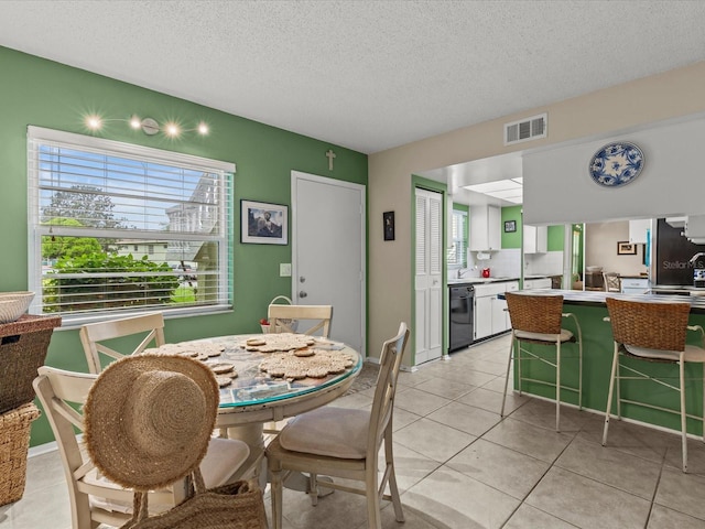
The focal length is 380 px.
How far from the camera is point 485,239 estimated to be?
663 centimetres

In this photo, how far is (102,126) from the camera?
8.63 feet

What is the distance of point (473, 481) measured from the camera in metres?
2.10

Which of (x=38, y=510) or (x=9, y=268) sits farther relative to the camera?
(x=9, y=268)

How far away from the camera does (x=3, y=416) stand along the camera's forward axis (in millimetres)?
1909

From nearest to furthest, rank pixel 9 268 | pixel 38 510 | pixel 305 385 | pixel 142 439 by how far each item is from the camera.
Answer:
1. pixel 142 439
2. pixel 305 385
3. pixel 38 510
4. pixel 9 268

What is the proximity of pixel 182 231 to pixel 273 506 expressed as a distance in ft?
7.40

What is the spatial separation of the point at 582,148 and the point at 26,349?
13.5ft

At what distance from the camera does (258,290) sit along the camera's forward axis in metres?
3.51

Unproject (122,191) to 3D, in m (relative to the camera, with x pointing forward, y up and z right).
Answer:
(2.76, 0.54, -1.68)

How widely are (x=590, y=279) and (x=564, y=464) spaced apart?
20.9ft

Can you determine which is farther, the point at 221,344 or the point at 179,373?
the point at 221,344

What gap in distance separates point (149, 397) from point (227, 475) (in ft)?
2.42

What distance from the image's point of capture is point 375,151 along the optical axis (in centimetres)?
443

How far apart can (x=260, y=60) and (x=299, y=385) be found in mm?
2065

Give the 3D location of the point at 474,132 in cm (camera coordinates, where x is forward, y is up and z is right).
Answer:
(357, 125, 115)

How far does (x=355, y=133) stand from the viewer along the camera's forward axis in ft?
12.6

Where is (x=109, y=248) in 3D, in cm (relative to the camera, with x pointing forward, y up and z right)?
(271, 11, -174)

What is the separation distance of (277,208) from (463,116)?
75.1 inches

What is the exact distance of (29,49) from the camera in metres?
2.30

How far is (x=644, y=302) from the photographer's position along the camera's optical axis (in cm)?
228

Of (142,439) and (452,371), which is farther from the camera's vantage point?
(452,371)

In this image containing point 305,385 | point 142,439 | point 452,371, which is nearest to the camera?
point 142,439
